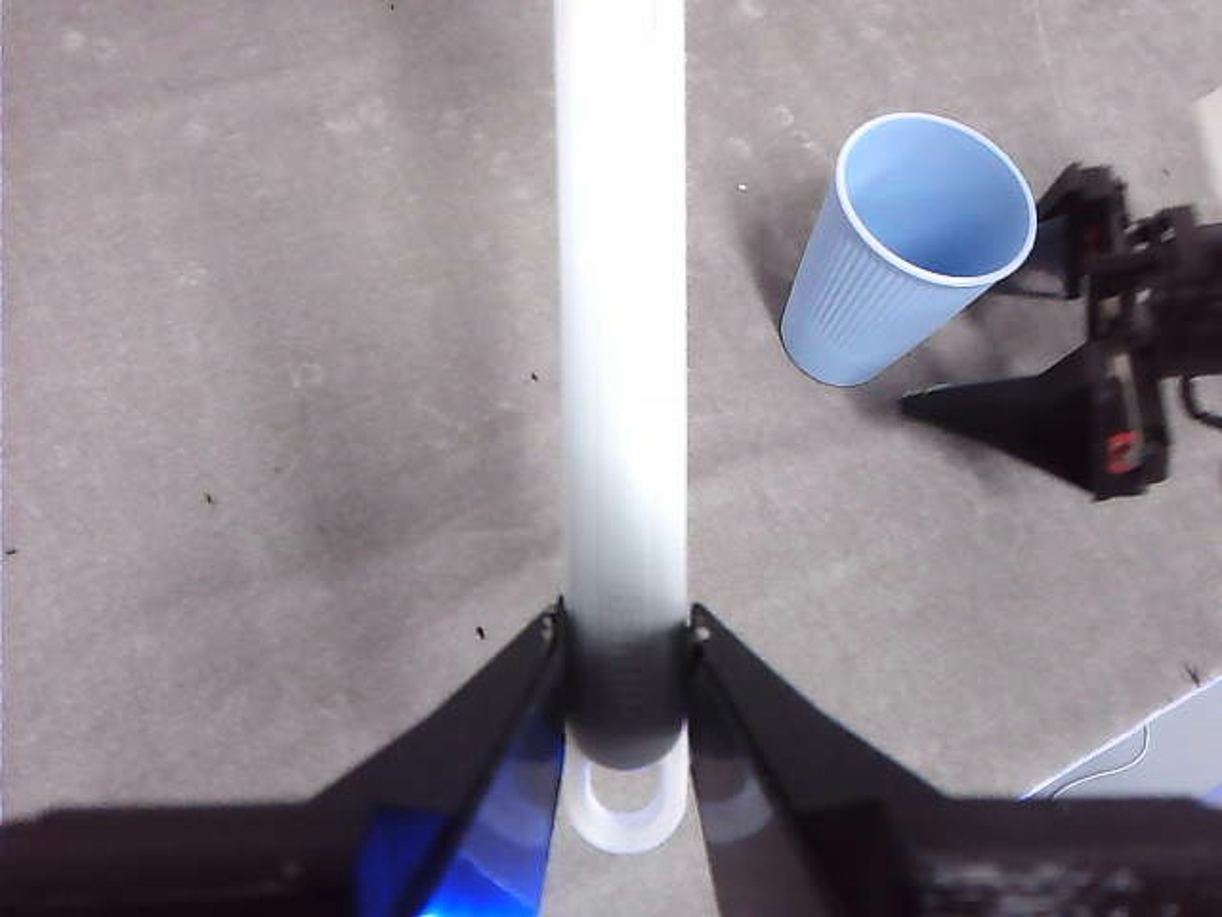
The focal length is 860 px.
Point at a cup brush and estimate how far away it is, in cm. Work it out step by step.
Pixel: (621, 325)
Opposite edges: (562, 428), (686, 427)
Size in the image = sqrt((686 - 562)**2 + (428 - 427)**2) = 124 px
Physical size ~ 1.7 cm
Distance from the camera = focal length * physical size / size in the image = 860 * 1.7 / 124 = 11.8 cm
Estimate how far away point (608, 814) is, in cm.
12.7
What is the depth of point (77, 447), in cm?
35.9
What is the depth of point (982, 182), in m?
0.363
